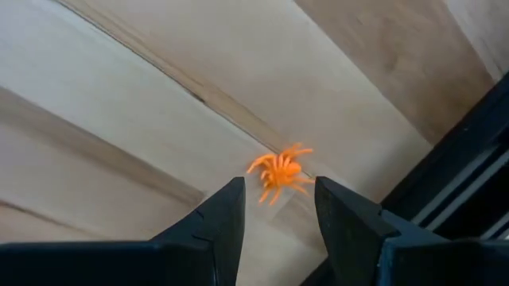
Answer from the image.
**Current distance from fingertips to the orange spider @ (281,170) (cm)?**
around 1.6 centimeters

